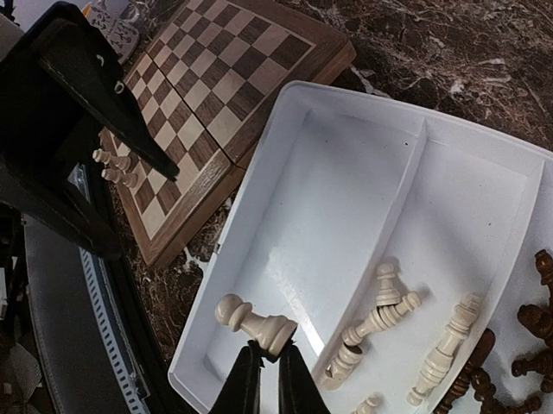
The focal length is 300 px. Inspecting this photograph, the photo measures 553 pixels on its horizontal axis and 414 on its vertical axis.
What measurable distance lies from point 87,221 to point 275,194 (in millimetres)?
158

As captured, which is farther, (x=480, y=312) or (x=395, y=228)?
(x=395, y=228)

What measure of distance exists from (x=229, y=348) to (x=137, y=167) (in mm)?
222

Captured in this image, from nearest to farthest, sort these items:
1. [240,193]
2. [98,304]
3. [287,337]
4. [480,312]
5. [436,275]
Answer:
[287,337] → [480,312] → [436,275] → [240,193] → [98,304]

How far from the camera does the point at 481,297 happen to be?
0.148 m

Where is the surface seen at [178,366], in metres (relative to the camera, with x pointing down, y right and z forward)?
(0.138, -0.078, 0.224)

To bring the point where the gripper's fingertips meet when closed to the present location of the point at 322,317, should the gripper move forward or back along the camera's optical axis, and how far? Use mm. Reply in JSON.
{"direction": "forward", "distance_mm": 110}

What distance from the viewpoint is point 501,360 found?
13.1cm

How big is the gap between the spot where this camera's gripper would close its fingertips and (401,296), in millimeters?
121

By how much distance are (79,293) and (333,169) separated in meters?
0.445

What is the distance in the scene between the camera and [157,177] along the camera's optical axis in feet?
0.968

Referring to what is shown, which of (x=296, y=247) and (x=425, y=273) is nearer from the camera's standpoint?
(x=425, y=273)

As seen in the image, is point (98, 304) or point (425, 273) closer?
point (425, 273)

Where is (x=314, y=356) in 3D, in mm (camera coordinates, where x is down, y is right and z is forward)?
(112, 34, 201)

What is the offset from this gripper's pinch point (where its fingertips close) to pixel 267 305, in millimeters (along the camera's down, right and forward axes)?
(27, -1, 135)

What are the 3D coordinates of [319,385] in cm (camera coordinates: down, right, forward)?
(13.1, 3.7, 18.8)

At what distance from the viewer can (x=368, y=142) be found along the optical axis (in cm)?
20.7

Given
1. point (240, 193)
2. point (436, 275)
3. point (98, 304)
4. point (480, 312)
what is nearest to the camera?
point (480, 312)

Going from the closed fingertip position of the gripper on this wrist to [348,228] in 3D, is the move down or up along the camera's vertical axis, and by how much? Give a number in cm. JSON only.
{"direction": "up", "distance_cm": 3.7}

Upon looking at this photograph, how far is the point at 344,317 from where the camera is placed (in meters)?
0.179

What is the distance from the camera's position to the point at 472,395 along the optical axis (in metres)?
0.135

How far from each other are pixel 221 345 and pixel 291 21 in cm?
30.3

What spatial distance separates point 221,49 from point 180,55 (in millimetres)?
73

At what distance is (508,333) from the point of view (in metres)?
0.133

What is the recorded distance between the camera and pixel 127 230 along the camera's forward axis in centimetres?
35.5

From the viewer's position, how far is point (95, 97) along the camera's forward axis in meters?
0.089

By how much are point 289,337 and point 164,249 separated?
0.215m
